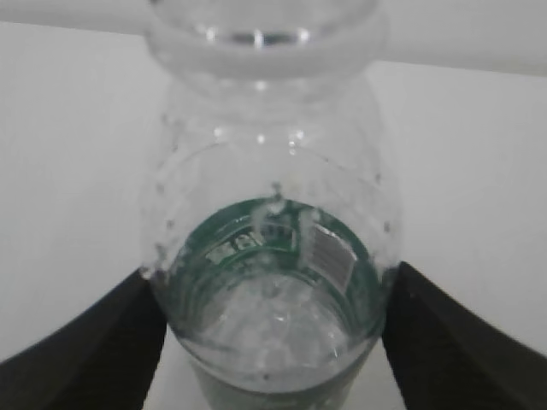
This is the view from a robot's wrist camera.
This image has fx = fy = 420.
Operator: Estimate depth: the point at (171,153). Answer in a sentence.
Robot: From the viewpoint of this photo, the point at (171,153) is 26.1 cm away.
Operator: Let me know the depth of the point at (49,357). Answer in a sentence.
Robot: From the viewpoint of this photo, the point at (49,357) is 7.7 cm away.
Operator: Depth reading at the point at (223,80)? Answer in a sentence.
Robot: The distance from the camera to the point at (223,80) is 30.8 cm.
